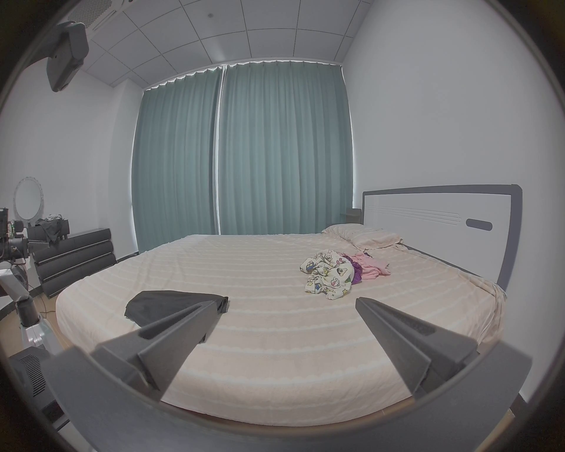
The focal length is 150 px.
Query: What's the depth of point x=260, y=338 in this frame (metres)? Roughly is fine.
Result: I'd estimate 0.3 metres.
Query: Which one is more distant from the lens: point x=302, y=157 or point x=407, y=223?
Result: Point x=302, y=157 is further away.
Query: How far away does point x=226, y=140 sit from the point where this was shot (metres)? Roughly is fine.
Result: Close to 1.8 metres.
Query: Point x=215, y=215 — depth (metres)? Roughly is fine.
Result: It's about 1.9 metres away.
